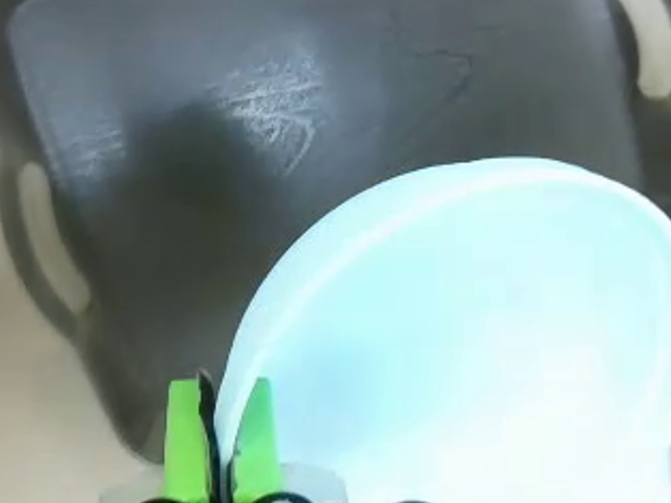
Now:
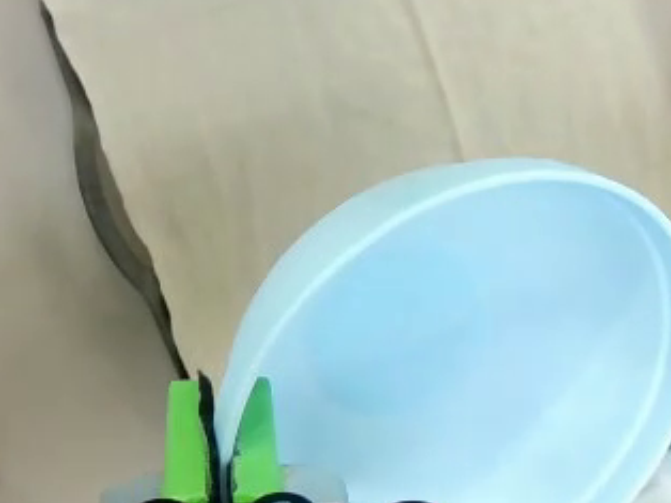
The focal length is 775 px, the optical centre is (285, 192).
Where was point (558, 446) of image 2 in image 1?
out of view
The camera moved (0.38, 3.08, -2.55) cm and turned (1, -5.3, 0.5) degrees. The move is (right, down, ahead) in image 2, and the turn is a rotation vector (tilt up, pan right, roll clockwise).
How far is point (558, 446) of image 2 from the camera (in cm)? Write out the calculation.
Match in image 1: out of view, so can't triangulate
Depth ≈ 17.2 cm
